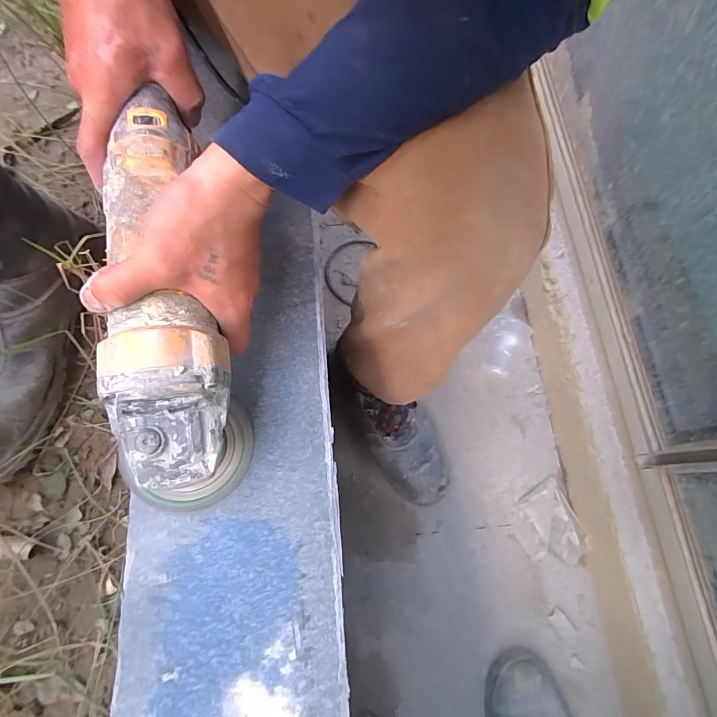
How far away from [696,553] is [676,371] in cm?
22.1

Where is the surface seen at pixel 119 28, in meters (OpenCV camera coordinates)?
(-0.141, -0.194, 0.234)

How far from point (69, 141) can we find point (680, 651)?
1027mm

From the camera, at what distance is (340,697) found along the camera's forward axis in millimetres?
261

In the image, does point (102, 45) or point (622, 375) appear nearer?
point (102, 45)

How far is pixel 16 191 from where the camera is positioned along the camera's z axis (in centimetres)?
35.4

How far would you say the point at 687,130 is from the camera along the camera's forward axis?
0.471 meters

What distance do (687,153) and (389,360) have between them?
436 millimetres

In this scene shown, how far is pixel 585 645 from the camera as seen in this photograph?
0.595 m

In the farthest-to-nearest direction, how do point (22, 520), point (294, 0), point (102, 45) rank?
point (22, 520)
point (294, 0)
point (102, 45)

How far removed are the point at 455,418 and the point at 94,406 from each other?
0.538 metres

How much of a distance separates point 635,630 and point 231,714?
0.552 m

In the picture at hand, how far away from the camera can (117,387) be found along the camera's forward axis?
216mm

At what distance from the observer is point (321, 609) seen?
277 millimetres

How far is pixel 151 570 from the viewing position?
0.280m

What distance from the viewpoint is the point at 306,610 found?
27.7 cm

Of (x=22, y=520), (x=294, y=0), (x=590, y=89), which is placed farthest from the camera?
(x=590, y=89)

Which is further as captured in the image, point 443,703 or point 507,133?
point 443,703

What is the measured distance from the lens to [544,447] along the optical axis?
693mm

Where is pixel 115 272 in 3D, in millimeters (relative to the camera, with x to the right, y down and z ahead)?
(-132, -47, 216)

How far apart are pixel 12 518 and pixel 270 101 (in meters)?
0.441

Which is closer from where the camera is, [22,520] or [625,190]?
[22,520]

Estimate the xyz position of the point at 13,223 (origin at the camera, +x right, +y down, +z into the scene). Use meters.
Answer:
(-0.298, -0.117, 0.343)
